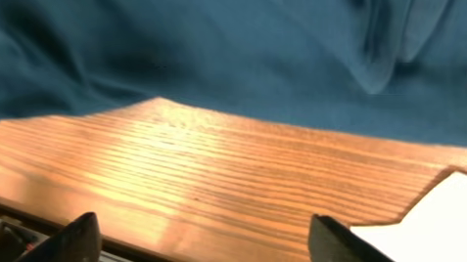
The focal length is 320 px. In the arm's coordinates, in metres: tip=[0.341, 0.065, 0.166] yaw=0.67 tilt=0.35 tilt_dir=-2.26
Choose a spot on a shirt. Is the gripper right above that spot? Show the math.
Shirt: at (194, 25)
Going straight down, the gripper lands at: (289, 57)
Offset right in the image ≈ -0.077 m
Offset up in the image ≈ 0.016 m
Image right, in the arm's axes = (cos(yaw), sin(yaw)) = (cos(0.67), sin(0.67)) = (0.784, 0.621)
Image up, in the arm's axes = (-sin(yaw), cos(yaw)) = (-0.621, 0.784)
Move = offset right × image right + offset up × image up = -0.077 × (0.784, 0.621) + 0.016 × (-0.621, 0.784) = (-0.070, -0.035) m
Target = tip + move = (0.341, 0.065) + (-0.070, -0.035) = (0.271, 0.030) m
Length of the move = √((-0.070)² + (-0.035)²) = 0.078 m
Lined up (within 0.02 m)? 0.078 ≥ 0.02, so no
